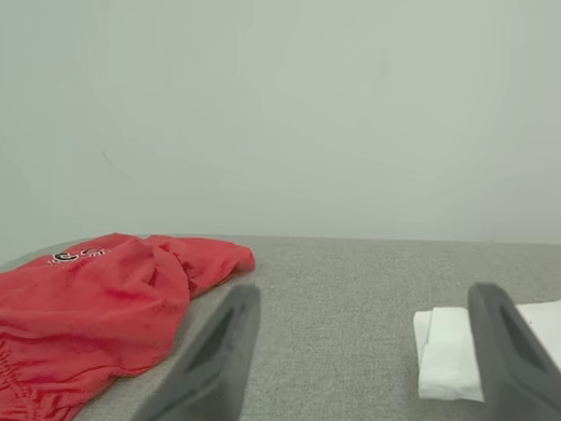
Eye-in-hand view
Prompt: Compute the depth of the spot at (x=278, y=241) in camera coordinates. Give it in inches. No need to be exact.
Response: 18 inches

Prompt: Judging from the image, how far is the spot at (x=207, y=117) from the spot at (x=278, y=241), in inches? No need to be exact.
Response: 8 inches

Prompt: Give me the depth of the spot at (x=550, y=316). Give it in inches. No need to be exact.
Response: 9 inches

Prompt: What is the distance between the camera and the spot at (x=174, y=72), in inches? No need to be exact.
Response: 24 inches

